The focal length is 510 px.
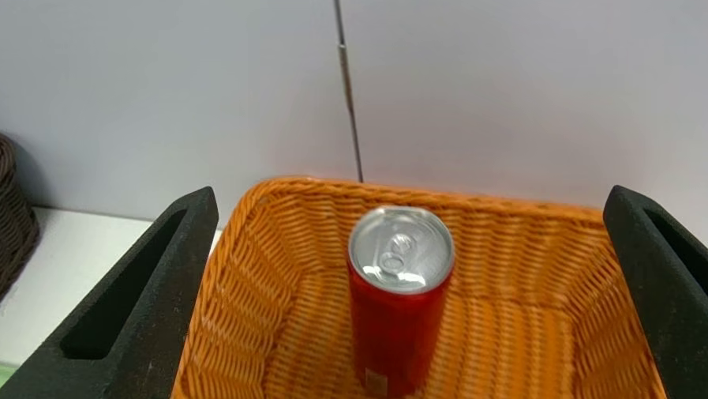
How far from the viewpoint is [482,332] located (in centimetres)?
38.7

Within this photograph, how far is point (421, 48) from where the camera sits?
30.0 cm

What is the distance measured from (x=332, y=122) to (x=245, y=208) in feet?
0.307

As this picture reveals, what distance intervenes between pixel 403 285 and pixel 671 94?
0.186 meters

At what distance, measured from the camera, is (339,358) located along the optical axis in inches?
15.10

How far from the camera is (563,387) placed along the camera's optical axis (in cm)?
35.1

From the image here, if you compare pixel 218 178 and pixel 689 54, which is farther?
pixel 218 178

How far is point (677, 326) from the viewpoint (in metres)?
0.086

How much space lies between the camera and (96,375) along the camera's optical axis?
0.069 metres

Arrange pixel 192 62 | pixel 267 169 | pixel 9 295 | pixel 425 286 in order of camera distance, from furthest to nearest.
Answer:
pixel 9 295 > pixel 267 169 > pixel 192 62 > pixel 425 286

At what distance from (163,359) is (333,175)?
0.315 m

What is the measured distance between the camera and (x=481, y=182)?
36.8cm

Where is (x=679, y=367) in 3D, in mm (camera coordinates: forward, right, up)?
(85, 56, -29)

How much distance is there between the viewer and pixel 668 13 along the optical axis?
0.829 ft

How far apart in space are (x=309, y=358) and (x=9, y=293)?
30.0 cm

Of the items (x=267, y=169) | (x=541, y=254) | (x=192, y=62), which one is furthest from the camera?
(x=267, y=169)

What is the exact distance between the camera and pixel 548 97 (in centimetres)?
30.5

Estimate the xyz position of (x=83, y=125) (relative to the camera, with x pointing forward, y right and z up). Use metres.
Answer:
(0.426, -0.222, 0.060)

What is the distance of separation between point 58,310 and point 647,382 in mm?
464

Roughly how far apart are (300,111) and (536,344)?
24.3 cm

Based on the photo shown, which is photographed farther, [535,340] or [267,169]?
[267,169]

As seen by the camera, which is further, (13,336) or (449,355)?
(13,336)

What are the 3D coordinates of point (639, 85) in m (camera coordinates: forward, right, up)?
(0.285, 0.160, 0.063)
